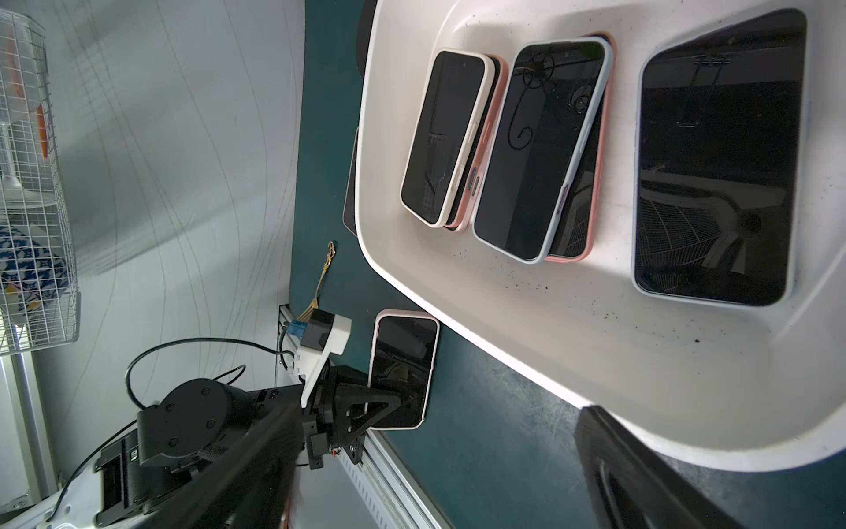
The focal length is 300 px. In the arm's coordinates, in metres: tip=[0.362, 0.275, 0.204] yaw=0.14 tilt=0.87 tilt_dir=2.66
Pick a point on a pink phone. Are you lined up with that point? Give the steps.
Pink phone: pixel (571, 247)
Spot straight below the gripper: (599, 331)
Gap right in the picture ≈ -0.014 m
Gap up in the picture ≈ 0.060 m
Picture right, in the arm's axes = (cos(yaw), sin(yaw)) = (cos(0.14), sin(0.14)) = (0.990, 0.140)
Picture up, in the arm's axes = (-sin(yaw), cos(yaw)) = (-0.140, 0.990)
Move = gap right × picture right + gap up × picture up = -0.014 × (0.990, 0.140) + 0.060 × (-0.140, 0.990) = (-0.022, 0.057) m
Goal = tip + move = (0.362, 0.275) + (-0.022, 0.057) = (0.340, 0.332) m
Distance to move = √((-0.022)² + 0.057²) = 0.061 m
Lined up (within 0.02 m)? 0.061 ≥ 0.02, so no
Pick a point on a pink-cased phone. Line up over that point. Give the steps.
Pink-cased phone: pixel (609, 85)
Spot straight below the gripper: (599, 331)
Gap right in the picture ≈ 0.010 m
Gap up in the picture ≈ 0.163 m
Picture right, in the arm's axes = (cos(yaw), sin(yaw)) = (cos(0.14), sin(0.14)) = (0.990, 0.140)
Picture up, in the arm's axes = (-sin(yaw), cos(yaw)) = (-0.140, 0.990)
Move = gap right × picture right + gap up × picture up = 0.010 × (0.990, 0.140) + 0.163 × (-0.140, 0.990) = (-0.013, 0.163) m
Goal = tip + move = (0.362, 0.275) + (-0.013, 0.163) = (0.349, 0.438) m
Distance to move = √((-0.013)² + 0.163²) = 0.164 m
Lined up already (within 0.02 m)? 0.164 ≥ 0.02, so no
